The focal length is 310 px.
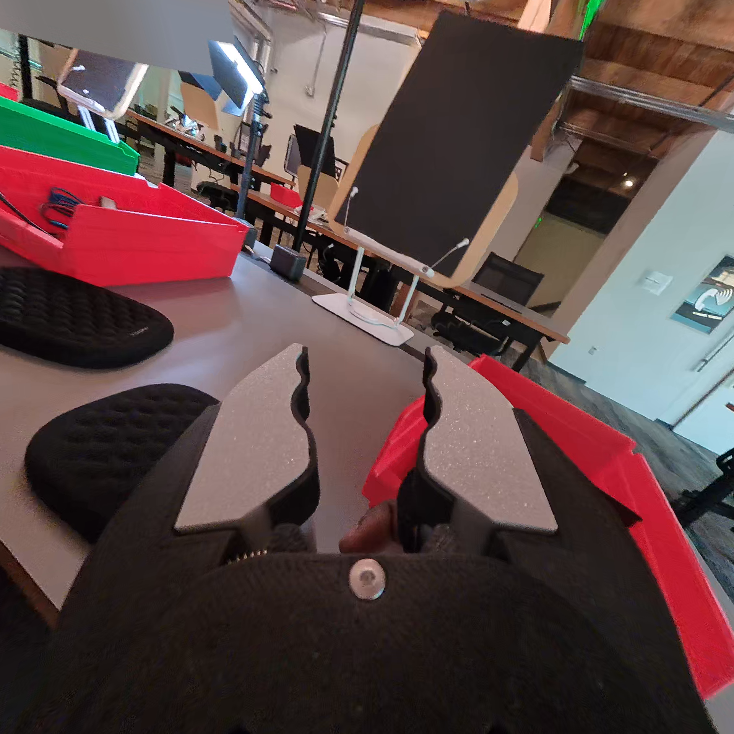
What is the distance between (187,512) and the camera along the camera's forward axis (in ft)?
0.21

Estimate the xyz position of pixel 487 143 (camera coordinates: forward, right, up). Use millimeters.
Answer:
(564, 221, 410)

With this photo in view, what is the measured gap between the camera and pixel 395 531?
15.7 cm

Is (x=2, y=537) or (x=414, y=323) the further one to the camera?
(x=414, y=323)

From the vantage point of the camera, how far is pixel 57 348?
0.27 meters

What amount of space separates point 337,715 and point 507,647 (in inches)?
0.95

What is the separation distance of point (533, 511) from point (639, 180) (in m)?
7.23

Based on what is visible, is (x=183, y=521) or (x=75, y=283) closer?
(x=183, y=521)

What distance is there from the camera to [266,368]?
10.8 centimetres

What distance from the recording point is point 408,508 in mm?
138

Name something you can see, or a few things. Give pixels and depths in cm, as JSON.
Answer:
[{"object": "grey table", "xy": [357, 381], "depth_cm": 45.8}, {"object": "white stand", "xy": [366, 319], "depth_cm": 69.4}]

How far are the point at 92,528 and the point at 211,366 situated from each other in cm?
20.3

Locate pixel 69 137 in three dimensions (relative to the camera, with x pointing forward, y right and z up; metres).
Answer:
(0.689, -0.666, 0.513)

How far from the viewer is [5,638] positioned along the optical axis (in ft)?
0.46

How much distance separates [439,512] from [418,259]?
1.953 ft

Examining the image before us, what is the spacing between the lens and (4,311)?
27.5 centimetres

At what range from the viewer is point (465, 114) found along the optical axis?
22.71 inches

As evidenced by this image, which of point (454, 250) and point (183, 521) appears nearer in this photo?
point (183, 521)
